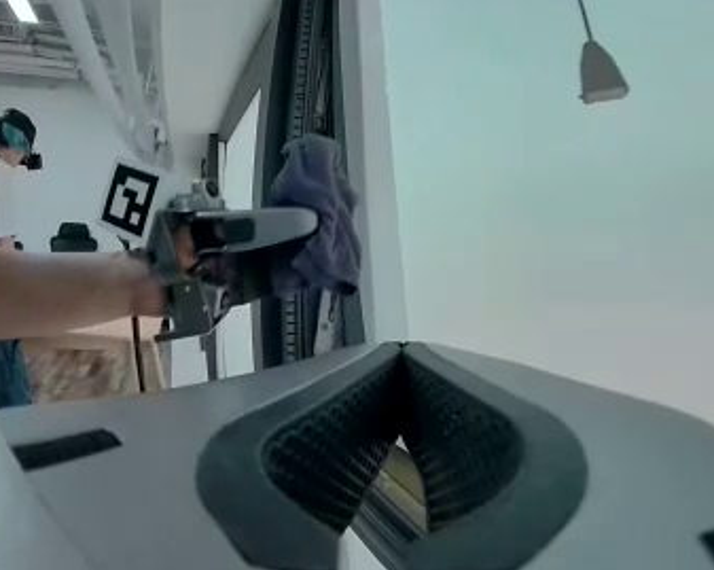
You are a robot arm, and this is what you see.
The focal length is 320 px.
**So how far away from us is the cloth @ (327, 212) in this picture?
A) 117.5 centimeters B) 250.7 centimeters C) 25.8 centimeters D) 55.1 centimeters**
C) 25.8 centimeters

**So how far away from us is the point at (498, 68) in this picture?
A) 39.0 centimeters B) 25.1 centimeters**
B) 25.1 centimeters

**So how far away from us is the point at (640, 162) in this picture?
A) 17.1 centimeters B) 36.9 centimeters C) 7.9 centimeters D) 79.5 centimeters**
A) 17.1 centimeters

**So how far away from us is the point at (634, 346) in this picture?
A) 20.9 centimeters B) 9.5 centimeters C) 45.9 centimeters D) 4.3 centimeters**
A) 20.9 centimeters

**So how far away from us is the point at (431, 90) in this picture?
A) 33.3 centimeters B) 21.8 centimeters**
A) 33.3 centimeters

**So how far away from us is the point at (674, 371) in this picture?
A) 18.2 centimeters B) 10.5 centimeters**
A) 18.2 centimeters

